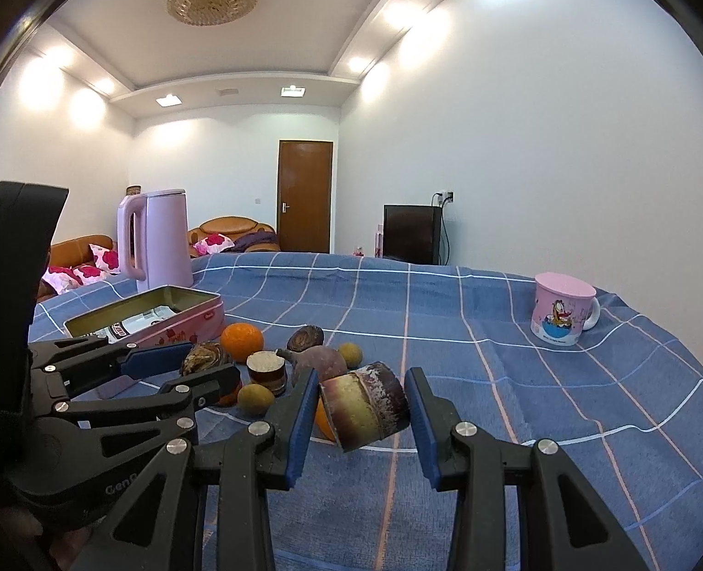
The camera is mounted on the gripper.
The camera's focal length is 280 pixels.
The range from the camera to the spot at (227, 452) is 0.06 metres.
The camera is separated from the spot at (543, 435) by 0.15 metres.
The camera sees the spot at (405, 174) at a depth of 2.24 metres.
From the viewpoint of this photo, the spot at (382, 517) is 0.11 metres away.
